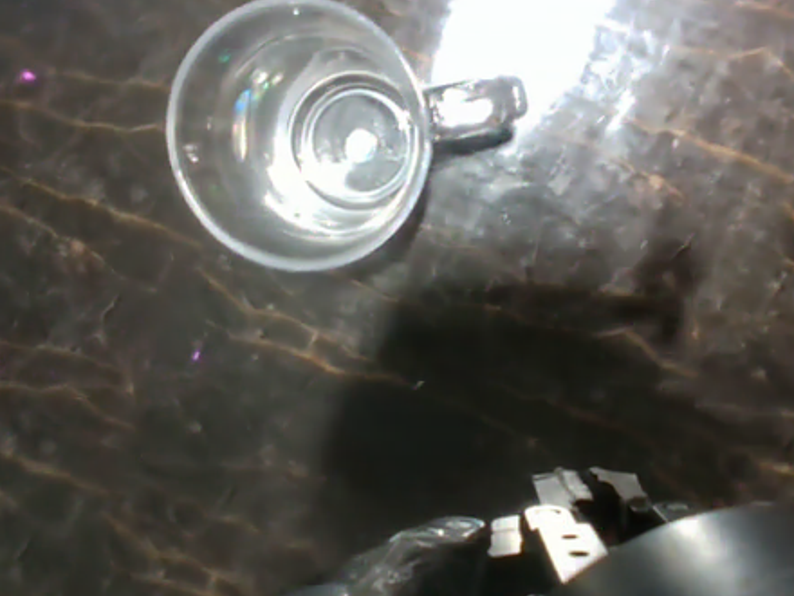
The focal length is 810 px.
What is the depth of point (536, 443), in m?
0.432
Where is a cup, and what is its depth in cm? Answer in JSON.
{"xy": [309, 123], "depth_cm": 40.2}
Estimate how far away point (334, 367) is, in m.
0.429
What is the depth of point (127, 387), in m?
0.437
